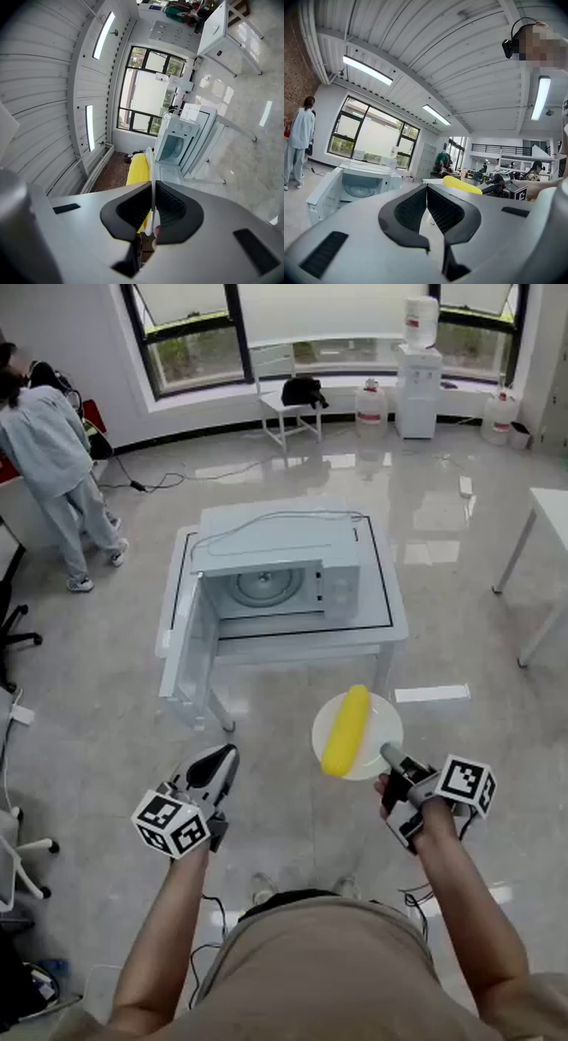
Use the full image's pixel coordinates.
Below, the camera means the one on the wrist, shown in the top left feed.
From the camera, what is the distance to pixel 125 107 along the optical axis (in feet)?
11.675

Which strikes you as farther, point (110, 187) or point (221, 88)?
point (110, 187)

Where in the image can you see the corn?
(136,169)

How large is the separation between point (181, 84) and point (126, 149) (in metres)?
3.634

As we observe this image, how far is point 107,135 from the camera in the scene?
3.857m

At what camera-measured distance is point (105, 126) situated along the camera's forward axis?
353.5 centimetres

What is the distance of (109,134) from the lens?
3.831m

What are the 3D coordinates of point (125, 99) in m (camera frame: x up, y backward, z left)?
(1.828, -3.394, 0.740)

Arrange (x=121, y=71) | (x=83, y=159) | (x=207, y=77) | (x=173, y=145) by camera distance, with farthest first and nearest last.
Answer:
(x=121, y=71) → (x=83, y=159) → (x=207, y=77) → (x=173, y=145)

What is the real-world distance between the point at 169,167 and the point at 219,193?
3.228ft

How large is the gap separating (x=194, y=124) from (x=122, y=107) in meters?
3.568

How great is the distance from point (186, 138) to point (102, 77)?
3037mm

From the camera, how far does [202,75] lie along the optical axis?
1.676 m

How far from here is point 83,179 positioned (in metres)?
2.578

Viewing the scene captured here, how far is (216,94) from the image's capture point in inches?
45.18

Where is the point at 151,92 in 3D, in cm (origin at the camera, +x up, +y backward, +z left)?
(201.8, -313.9, -34.7)

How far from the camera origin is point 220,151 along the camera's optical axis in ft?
3.179

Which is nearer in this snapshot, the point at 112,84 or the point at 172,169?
the point at 172,169
